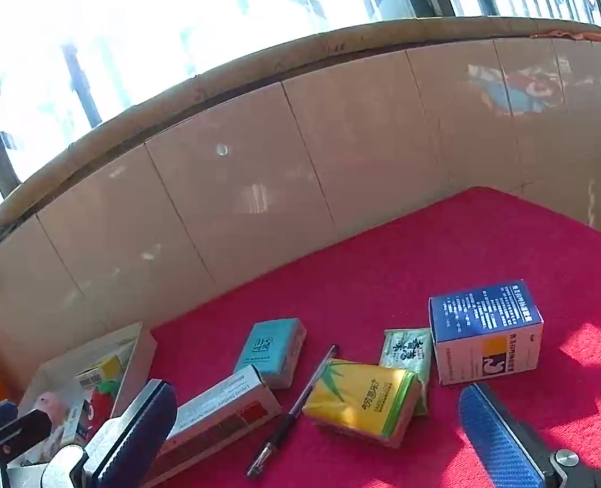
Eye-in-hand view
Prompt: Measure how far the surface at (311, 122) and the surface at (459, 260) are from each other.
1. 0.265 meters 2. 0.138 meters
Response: 1

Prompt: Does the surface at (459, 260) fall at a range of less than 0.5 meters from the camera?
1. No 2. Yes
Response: 2

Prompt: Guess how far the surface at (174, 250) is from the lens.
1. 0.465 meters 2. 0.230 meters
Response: 1

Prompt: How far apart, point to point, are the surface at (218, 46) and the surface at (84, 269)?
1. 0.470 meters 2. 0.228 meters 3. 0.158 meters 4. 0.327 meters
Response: 1

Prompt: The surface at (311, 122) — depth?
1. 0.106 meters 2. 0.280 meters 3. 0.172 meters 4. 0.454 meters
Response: 4

